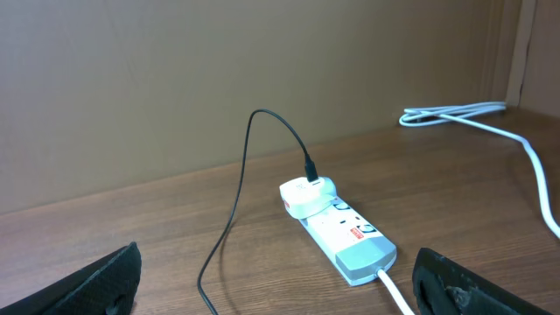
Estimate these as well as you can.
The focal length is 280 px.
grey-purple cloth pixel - Not in view
the adapter at (305, 196) depth estimate - 36.5 cm
measured depth of the socket at (348, 241) - 31.6 cm
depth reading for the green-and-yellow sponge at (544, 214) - Can't see any green-and-yellow sponge
